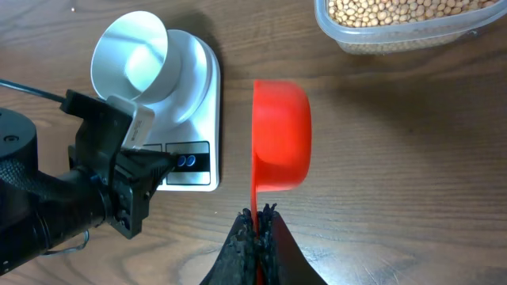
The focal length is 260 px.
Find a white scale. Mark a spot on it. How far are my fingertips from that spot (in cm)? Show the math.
Where the fingertips would meet: pixel (250, 235), depth ≈ 9.5 cm
White scale: pixel (184, 133), depth ≈ 33.6 cm
Forward = object depth - fingertip depth = 33.6 - 9.5 = 24.1 cm
Right of the fingertips ≈ -8.7 cm
Down from the fingertips ≈ -4.5 cm
Total distance = √(forward² + right² + down²) = √(24.1² + (-8.7)² + (-4.5)²) = 26.0 cm
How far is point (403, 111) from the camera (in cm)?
27.1
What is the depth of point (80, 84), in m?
0.460
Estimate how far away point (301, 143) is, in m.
0.099
